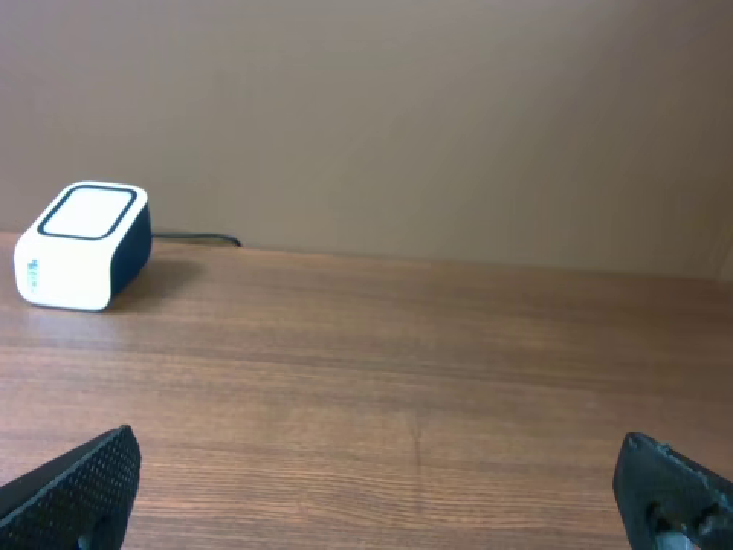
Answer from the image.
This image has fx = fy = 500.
[INFO] fingertip distance (the small white box @ (84, 245)): 17.6 inches.
